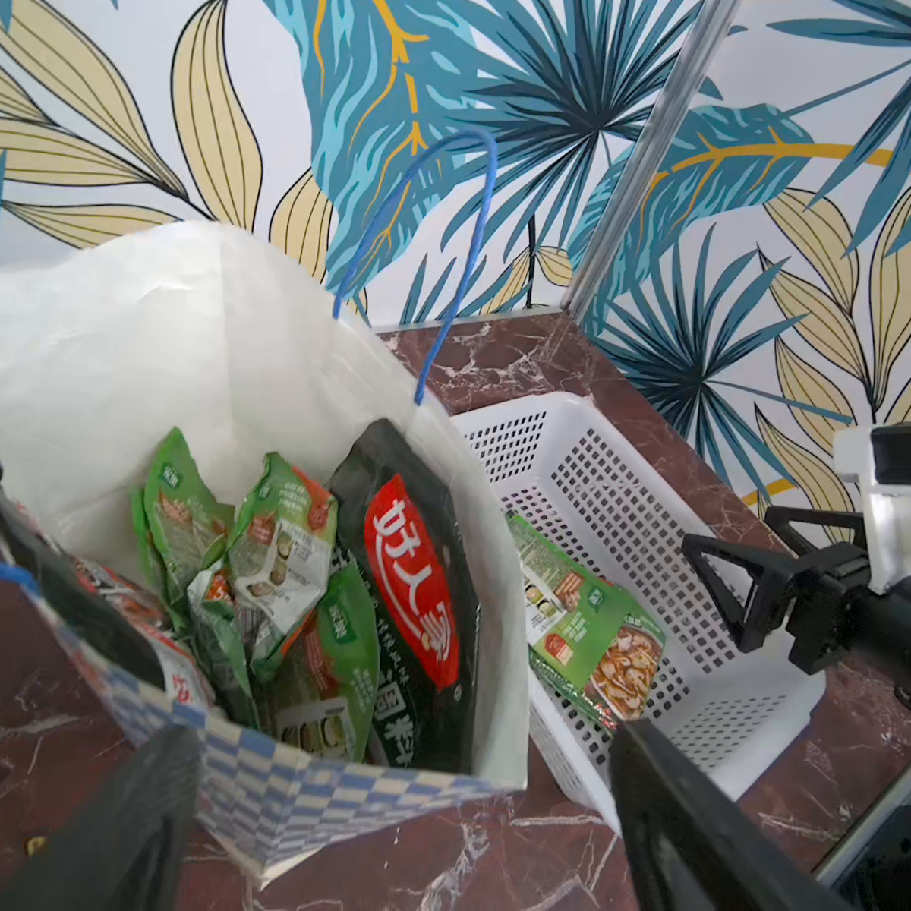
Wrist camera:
How far past the fingertips, in the pointing direction, is the dark packet at pixel (397, 510), in centimetres? A rough figure will do. Digits only.
17
whats the distance to the red logo at pixel (407, 567) from the gripper fingers
Report lengths in centimetres. A rough figure will do. Digits only.
18
Determine whether the gripper is lined up with the dark packet at pixel (397, 510) to a tolerance of 2.7cm.
Nope
